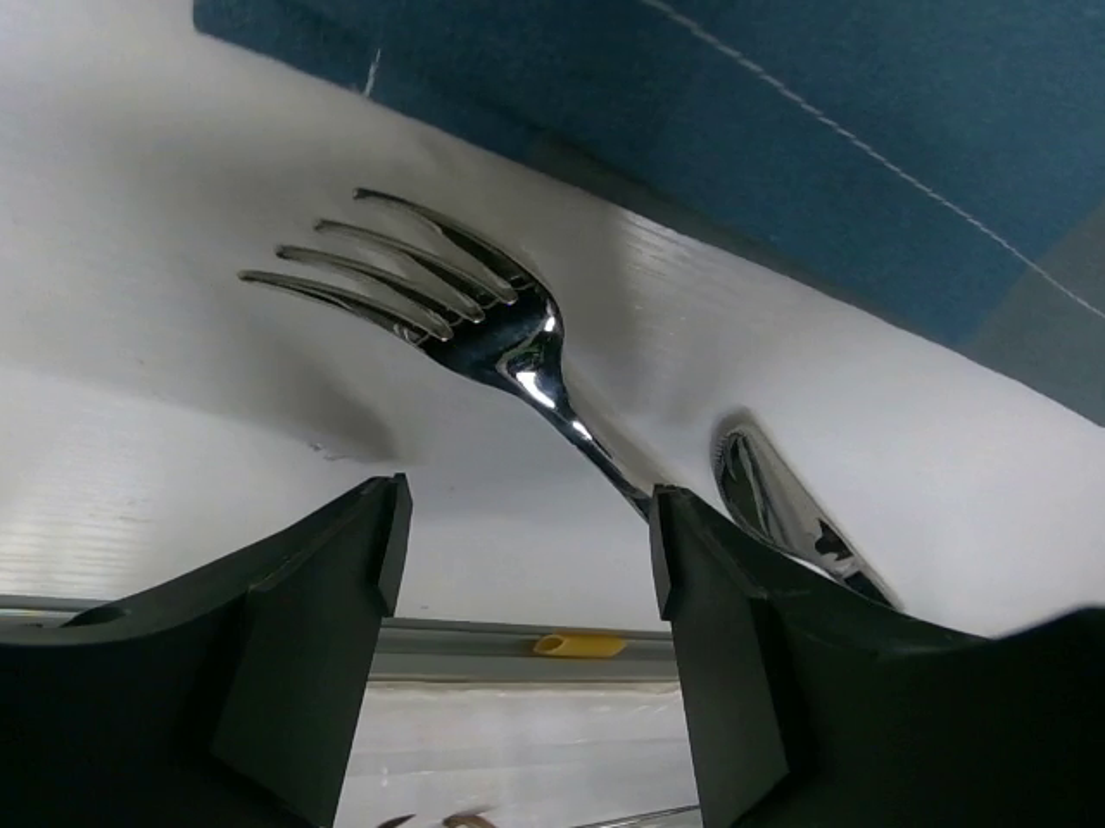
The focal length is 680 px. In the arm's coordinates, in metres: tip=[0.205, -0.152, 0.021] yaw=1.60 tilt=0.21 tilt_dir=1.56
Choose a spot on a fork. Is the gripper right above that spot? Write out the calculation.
Fork: at (489, 323)
Where the gripper would land: (515, 451)
Error right in the image ≈ -0.004 m
Error up in the image ≈ 0.043 m
Image right, in the arm's axes = (cos(yaw), sin(yaw)) = (cos(1.60), sin(1.60)) = (-0.029, 1.000)
Image up, in the arm's axes = (-sin(yaw), cos(yaw)) = (-1.000, -0.029)
Move = error right * image right + error up * image up = -0.004 * (-0.029, 1.000) + 0.043 * (-1.000, -0.029) = (-0.043, -0.005) m
New position = tip + move = (0.205, -0.152) + (-0.043, -0.005) = (0.162, -0.157) m
Length of the move = sqrt((-0.043)^2 + (-0.005)^2) = 0.043 m
Lined up (within 0.02 m)? 0.043 >= 0.02, so no
